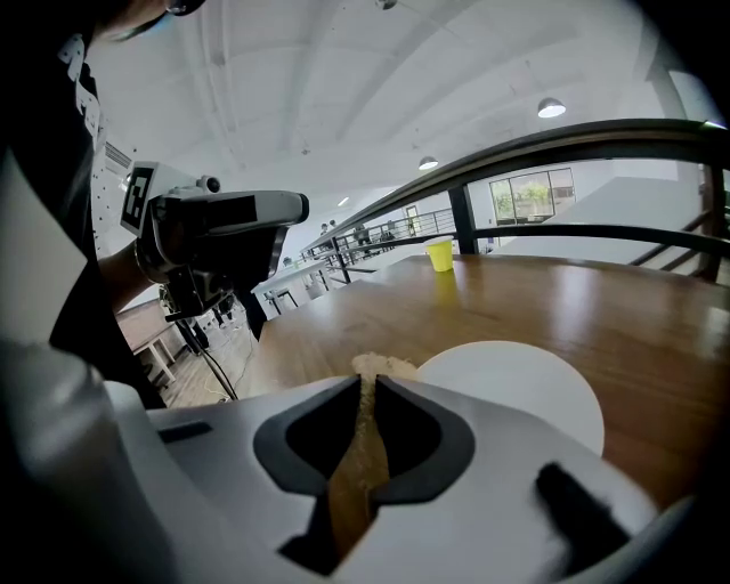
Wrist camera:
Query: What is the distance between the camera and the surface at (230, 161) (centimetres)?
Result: 258.3 cm
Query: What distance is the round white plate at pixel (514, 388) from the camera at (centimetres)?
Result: 10.1 cm
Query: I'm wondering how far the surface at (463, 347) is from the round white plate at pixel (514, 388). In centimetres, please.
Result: 6.2 cm
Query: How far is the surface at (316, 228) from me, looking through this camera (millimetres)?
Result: 4861 mm
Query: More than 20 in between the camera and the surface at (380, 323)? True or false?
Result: false
